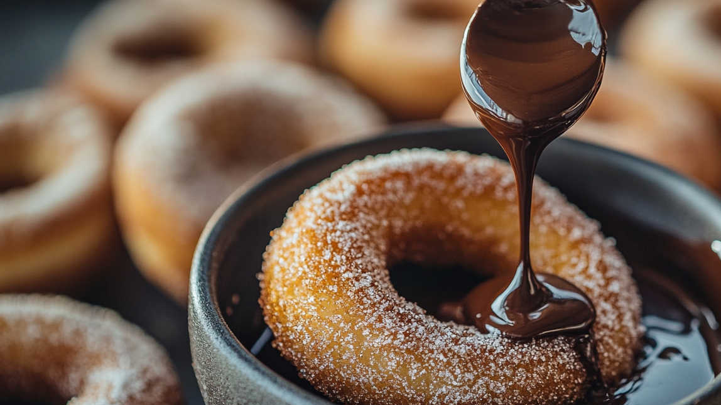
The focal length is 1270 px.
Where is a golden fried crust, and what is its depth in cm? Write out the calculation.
Pixel: (398, 333)
Edge pixels: (264, 267), (637, 314)
Span in pixels = sqrt((637 - 264)^2 + (314 - 267)^2) = 376 px
Actual span ≈ 8.1 cm
Distance = focal length * actual span / span in pixels = 1270 * 8.1 / 376 = 27.4 cm
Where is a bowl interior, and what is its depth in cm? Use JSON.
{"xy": [571, 167], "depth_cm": 32.4}
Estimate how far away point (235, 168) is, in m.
0.449
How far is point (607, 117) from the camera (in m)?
0.480
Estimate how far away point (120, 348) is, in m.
0.350
